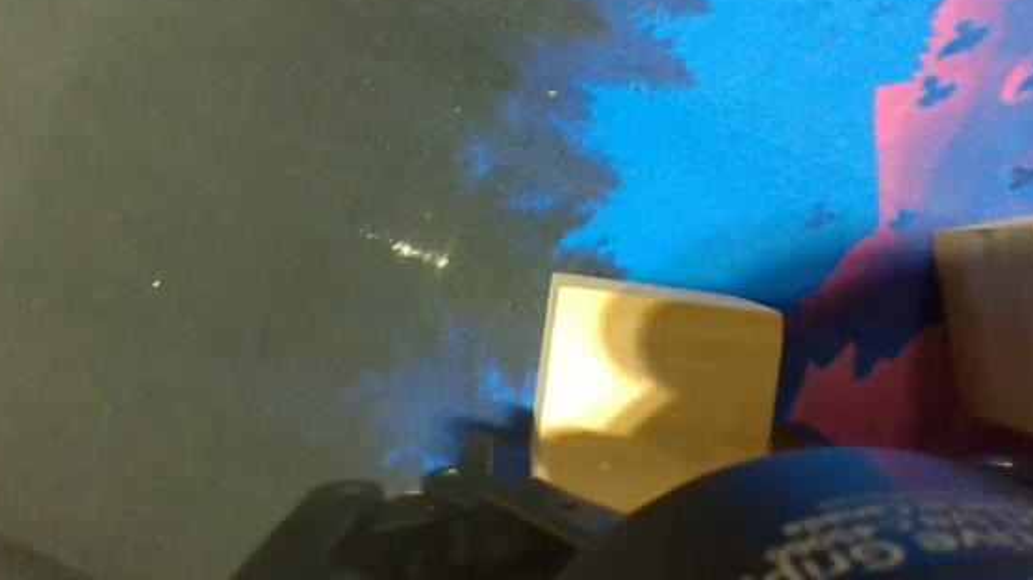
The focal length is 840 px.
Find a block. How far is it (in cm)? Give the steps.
Position in the image: (661, 354)
Edges: (537, 384), (773, 416)
Apparent size = sqrt((773 - 537)**2 + (416 - 384)**2) = 238 px
Real size ~ 6.2 cm
Distance = focal length * real size / apparent size = 840 * 6.2 / 238 = 21.9 cm
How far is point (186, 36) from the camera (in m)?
0.285
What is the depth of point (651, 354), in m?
0.221
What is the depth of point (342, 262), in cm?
28.2
